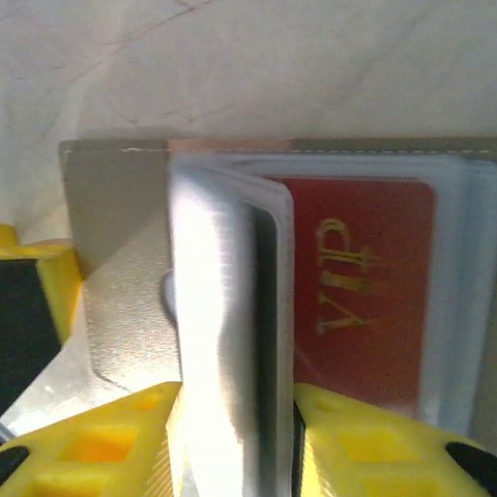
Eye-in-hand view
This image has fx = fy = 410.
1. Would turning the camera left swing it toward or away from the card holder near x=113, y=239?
Toward
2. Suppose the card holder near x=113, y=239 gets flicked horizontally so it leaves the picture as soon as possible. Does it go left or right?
Left
